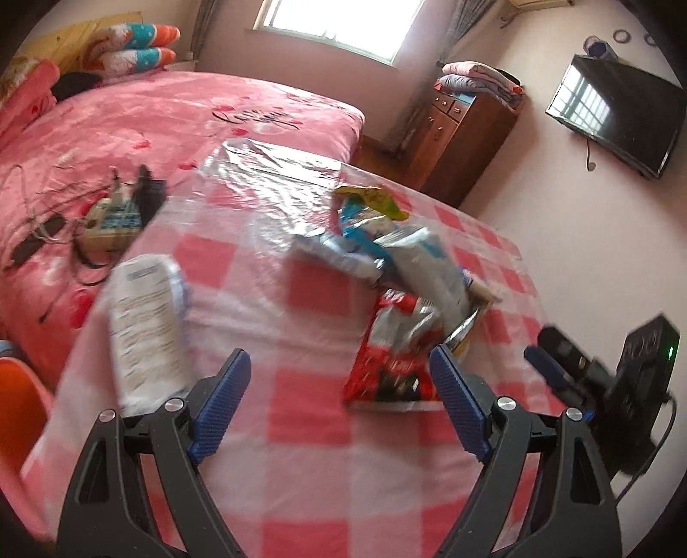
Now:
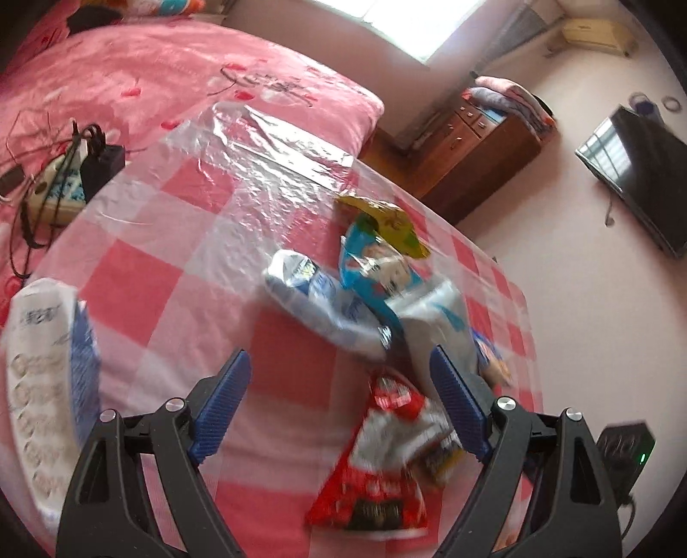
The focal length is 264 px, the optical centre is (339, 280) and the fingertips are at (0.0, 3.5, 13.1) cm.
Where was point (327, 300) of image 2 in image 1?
[336, 245]
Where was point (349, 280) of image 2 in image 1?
[348, 232]
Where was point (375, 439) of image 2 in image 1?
[384, 323]
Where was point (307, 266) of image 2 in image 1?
[318, 228]
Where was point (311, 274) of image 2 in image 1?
[322, 231]
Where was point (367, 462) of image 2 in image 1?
[381, 340]
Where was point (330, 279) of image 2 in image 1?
[336, 236]
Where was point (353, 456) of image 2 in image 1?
[370, 339]
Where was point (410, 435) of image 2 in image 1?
[412, 325]
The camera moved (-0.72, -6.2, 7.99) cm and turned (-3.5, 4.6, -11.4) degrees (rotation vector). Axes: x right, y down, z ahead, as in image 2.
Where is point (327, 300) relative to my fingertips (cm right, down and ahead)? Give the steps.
Same point in image 1: (336, 245)
Lens distortion: small
Without the rotation = (336, 245) rotated by (3.5, -4.6, 11.4) degrees = (323, 226)
Disparity in y = 226 - 300 = -74 px
Pixels from centre = 226 - 280 = -54 px
Depth = (focal length * move down - pixels from centre * move ahead) / disparity = (264 * (-6.2) - (-54) * 7.99) / (-74) = (-1636.8 - (-431.46)) / (-74) = -1205.34 / (-74) = 16.3 cm
Right of the camera = (x - centre x) * depth / focal length = (327 - 339) * 16.3 / 264 = -0.7 cm
Down from the camera = (y - centre y) * depth / focal length = (300 - 280) * 16.3 / 264 = 1.2 cm
From the fingertips = (right, down, depth) - fingertips = (-0.7, 1.2, 16.3) - (0.0, 3.5, 13.1) = (-0.7, -2.3, 3.2) cm
If I closed now, would that point be between the fingertips? no
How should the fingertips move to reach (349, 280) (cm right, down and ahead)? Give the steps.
Same point in image 1: (348, 232)
Lens distortion: small
Without the rotation = (348, 232) rotated by (3.5, -4.6, 11.4) degrees = (338, 216)
Disparity in y = 216 - 280 = -64 px
Pixels from centre = 216 - 280 = -64 px
Depth = (focal length * move down - pixels from centre * move ahead) / disparity = (264 * (-6.2) - (-64) * 7.99) / (-64) = (-1636.8 - (-511.36)) / (-64) = -1125.44 / (-64) = 17.6 cm
Right of the camera = (x - centre x) * depth / focal length = (349 - 339) * 17.6 / 264 = 0.7 cm
Down from the camera = (y - centre y) * depth / focal length = (280 - 280) * 17.6 / 264 = 0.0 cm
From the fingertips = (right, down, depth) - fingertips = (0.7, 0.0, 17.6) - (0.0, 3.5, 13.1) = (0.7, -3.5, 4.5) cm
If I closed now, would that point be between the fingertips? no
